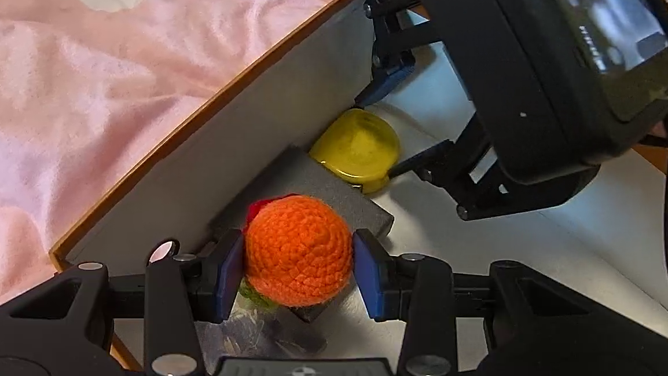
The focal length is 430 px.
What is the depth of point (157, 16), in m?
0.358
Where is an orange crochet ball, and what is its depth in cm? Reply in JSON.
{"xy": [298, 251], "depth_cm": 13.4}
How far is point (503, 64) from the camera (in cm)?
8.6
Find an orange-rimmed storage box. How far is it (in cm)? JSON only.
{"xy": [213, 107], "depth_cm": 18.0}
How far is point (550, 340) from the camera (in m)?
0.060
